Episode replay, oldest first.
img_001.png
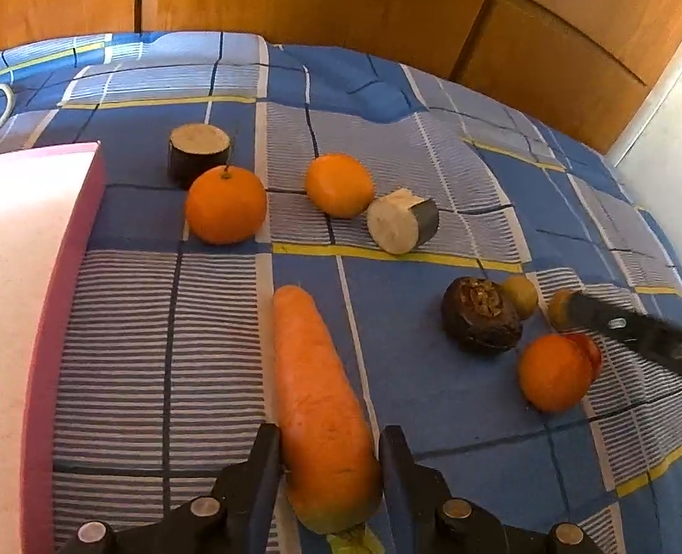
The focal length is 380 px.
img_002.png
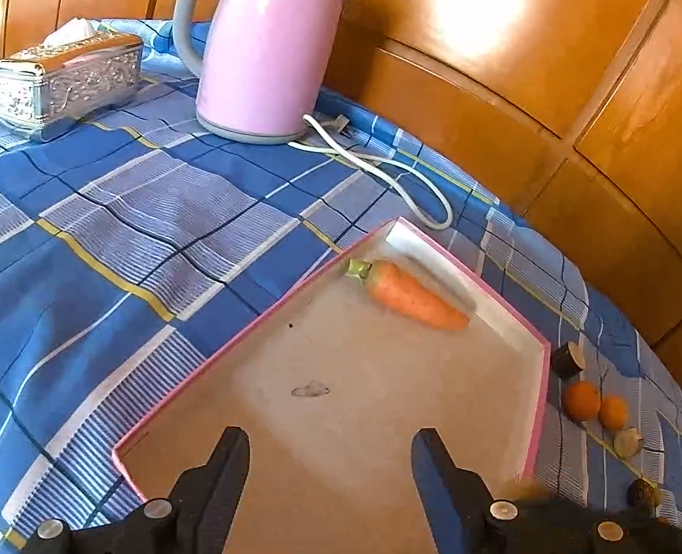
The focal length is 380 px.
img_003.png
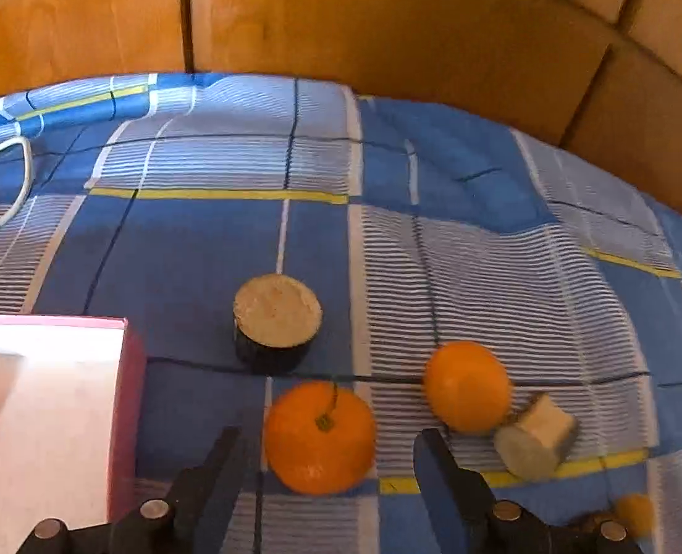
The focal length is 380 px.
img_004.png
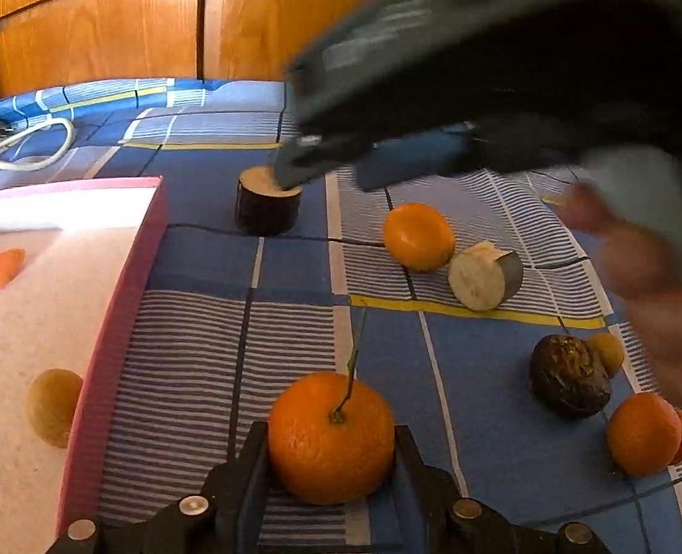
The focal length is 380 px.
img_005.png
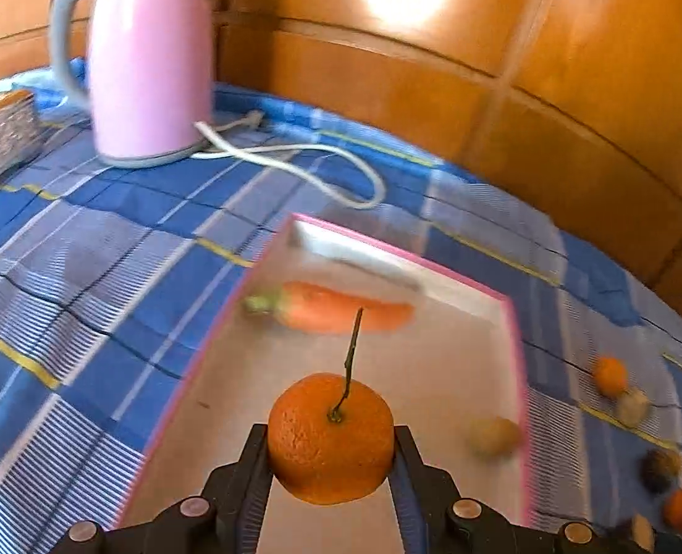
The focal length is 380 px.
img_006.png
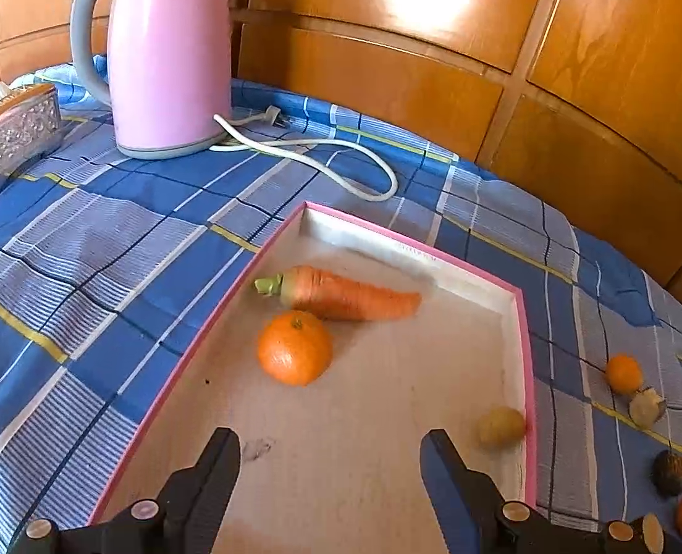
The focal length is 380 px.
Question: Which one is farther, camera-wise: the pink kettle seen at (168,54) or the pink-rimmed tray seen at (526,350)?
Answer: the pink kettle

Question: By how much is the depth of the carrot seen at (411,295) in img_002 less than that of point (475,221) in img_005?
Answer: 0.143 metres

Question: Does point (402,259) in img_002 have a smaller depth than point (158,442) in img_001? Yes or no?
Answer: no

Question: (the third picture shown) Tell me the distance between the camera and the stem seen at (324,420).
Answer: 0.113 metres

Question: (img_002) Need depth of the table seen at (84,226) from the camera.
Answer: 0.236 metres

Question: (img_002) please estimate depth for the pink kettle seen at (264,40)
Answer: 0.334 metres

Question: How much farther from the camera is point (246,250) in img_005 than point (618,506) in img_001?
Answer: 0.151 metres

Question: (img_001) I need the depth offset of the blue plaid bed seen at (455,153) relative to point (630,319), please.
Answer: 0.134 metres

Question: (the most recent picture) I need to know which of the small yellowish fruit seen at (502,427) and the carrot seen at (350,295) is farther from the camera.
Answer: the carrot

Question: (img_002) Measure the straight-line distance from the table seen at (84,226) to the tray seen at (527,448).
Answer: 0.367 metres

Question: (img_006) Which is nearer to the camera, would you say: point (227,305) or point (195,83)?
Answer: point (227,305)

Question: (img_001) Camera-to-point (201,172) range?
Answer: 0.193 metres

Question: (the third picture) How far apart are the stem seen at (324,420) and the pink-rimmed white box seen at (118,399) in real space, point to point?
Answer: 0.069 metres

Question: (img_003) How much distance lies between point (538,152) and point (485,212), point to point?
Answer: 0.124 metres

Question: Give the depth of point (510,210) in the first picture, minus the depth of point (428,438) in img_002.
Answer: 0.144 metres

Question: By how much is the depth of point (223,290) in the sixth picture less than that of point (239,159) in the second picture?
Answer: 0.125 metres

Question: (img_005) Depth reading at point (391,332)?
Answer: 0.257 metres

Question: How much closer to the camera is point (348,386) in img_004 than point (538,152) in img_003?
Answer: 0.192 metres

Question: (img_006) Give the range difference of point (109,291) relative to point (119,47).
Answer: -0.066 metres

